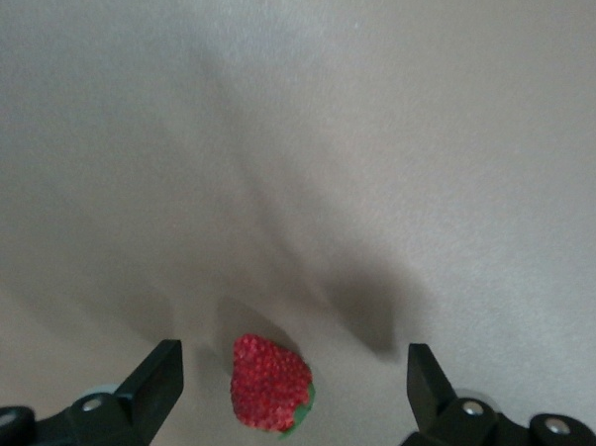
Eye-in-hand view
Query: In which direction and by how much should the end effector translate sideways to align with the red strawberry (millimeters)? Return JSON. Count left as positive.
Result: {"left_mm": 8}
Query: Tell me the distance from the camera to the red strawberry. Report lengths in millimeters. Return JSON.
Result: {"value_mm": 143}
